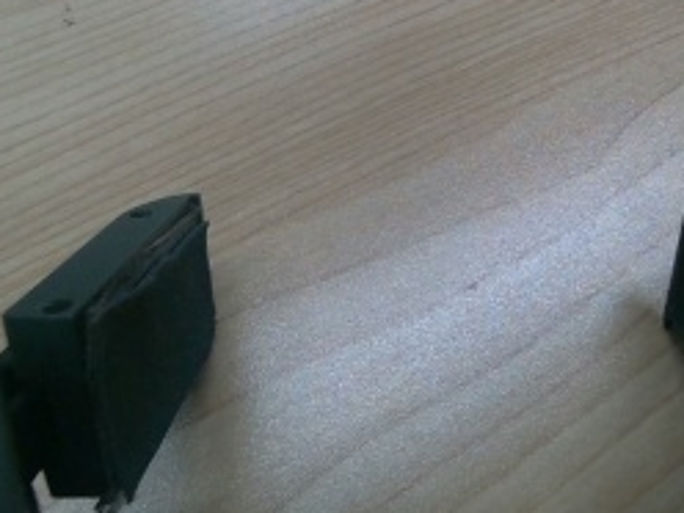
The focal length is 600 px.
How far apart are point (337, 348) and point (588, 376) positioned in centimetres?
4.2

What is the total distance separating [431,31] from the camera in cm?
12.9

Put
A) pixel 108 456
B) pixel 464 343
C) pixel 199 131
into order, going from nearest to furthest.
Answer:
1. pixel 108 456
2. pixel 464 343
3. pixel 199 131

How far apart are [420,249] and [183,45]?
0.069 m

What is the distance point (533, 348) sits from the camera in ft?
0.326

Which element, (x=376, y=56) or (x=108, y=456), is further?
(x=376, y=56)

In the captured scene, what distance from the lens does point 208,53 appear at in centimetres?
12.9

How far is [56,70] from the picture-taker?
0.130m

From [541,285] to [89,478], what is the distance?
7.5 cm

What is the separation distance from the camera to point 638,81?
0.120 metres

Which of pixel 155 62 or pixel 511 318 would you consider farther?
pixel 155 62

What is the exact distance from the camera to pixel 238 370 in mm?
101

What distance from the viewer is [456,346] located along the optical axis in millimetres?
101

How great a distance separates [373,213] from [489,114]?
3.3cm

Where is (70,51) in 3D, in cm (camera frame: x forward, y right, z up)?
(13.2, -5.7, 4.4)

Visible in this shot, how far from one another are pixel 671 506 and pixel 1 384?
0.093 metres

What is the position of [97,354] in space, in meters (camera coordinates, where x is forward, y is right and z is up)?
(0.069, -0.027, -0.011)

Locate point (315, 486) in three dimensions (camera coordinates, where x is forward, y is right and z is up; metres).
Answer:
(0.093, -0.004, -0.035)

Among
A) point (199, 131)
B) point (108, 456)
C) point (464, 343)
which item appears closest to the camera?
point (108, 456)

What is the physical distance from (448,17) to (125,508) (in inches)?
4.45

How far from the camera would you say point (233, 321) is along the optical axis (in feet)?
0.344

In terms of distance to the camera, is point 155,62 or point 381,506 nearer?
point 381,506

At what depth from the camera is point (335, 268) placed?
10.8 cm
